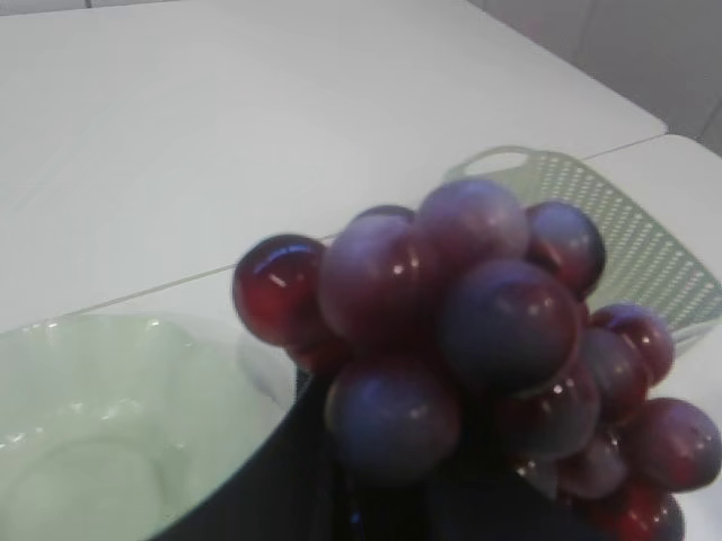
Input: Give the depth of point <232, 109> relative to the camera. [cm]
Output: Close to 66.4 centimeters.
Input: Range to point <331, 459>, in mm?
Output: About 83 millimeters from the camera.
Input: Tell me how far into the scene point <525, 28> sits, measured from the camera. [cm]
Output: Estimated at 131.0 centimeters.
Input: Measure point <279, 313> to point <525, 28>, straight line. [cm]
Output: ~138.8 centimeters
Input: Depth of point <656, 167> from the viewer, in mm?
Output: Looks like 678 millimeters.
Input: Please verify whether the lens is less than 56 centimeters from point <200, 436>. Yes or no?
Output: Yes
